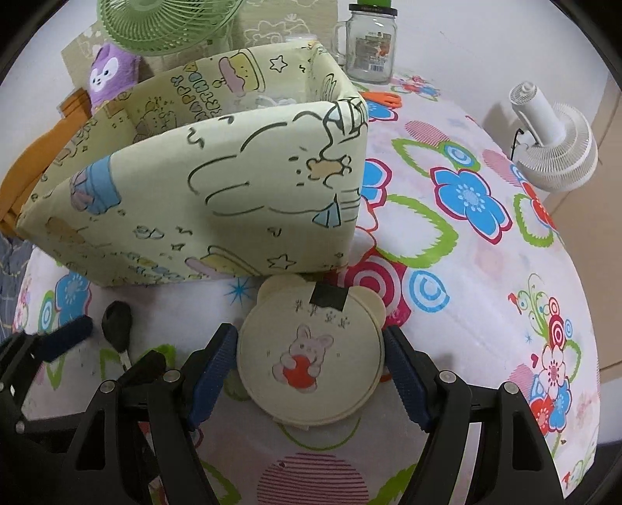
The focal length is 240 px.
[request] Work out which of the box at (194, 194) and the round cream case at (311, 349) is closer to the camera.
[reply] box
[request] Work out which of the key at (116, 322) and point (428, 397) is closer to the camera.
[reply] point (428, 397)
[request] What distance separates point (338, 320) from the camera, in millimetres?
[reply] 117
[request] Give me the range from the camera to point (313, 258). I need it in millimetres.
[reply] 118
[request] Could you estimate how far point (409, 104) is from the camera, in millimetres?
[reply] 248
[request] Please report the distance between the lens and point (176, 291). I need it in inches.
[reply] 5.4
